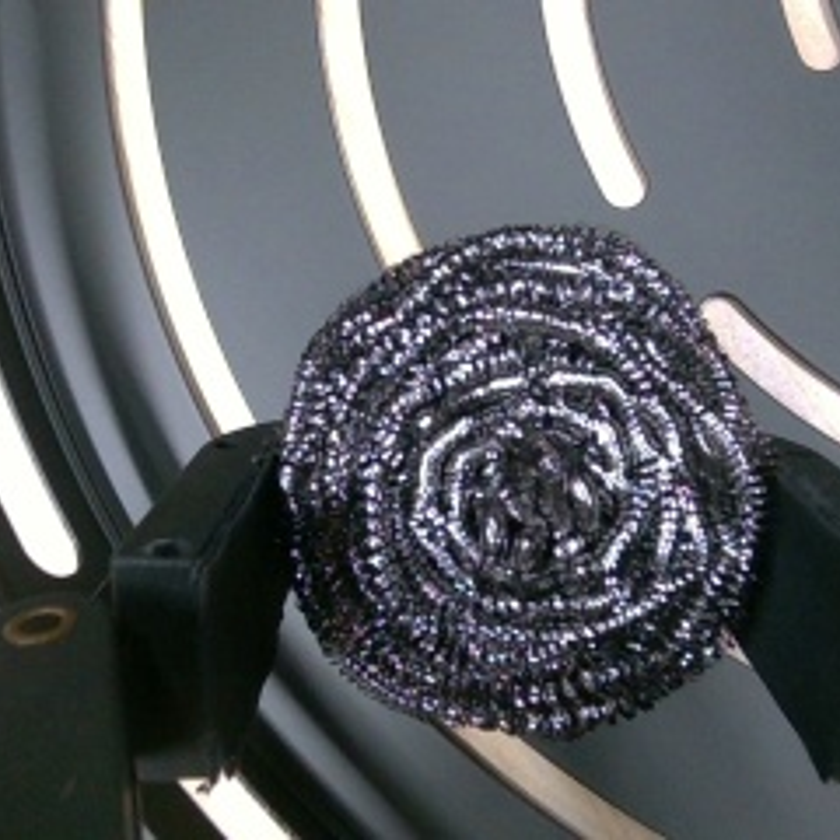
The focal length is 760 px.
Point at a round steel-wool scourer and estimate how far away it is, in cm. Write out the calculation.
Position in the image: (523, 446)
Edges: (521, 229), (521, 729)
Apparent span = 729 - 229 = 500 px
True span: about 4.8 cm
Distance from the camera = focal length * true span / apparent span = 760 * 4.8 / 500 = 7.3 cm
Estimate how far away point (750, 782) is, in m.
0.127
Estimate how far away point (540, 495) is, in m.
0.068
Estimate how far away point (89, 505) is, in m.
0.138
